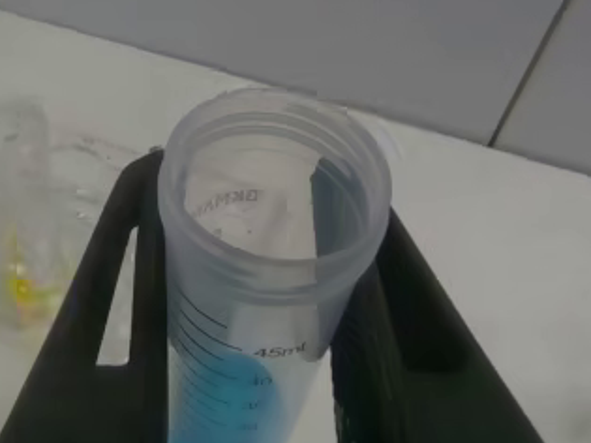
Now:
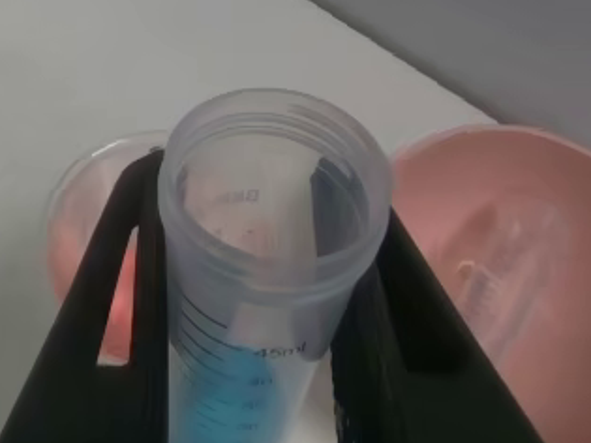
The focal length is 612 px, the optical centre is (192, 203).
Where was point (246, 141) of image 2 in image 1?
moved
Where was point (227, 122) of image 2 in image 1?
moved
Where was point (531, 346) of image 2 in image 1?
out of view
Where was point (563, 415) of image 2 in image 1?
out of view
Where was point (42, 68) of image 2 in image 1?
hidden
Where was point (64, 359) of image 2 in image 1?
on the gripper
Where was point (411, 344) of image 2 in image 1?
on the gripper
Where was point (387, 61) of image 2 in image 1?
out of view
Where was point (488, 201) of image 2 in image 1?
out of view
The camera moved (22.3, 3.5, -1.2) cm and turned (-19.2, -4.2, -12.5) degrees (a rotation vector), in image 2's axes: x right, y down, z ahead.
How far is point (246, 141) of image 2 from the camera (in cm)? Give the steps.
In image 1: it moved, so can't triangulate
Depth ~ 11.5 cm
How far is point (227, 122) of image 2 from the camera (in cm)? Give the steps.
In image 1: it moved, so can't triangulate
Depth ~ 11.3 cm
